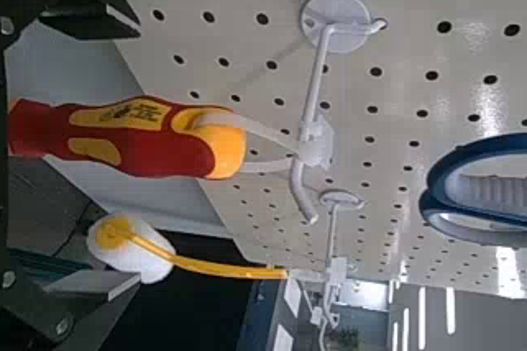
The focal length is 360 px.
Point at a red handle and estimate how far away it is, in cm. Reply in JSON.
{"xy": [122, 135], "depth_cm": 12.3}
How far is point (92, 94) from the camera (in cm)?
31.5
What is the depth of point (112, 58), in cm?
27.1
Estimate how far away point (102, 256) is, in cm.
26.9
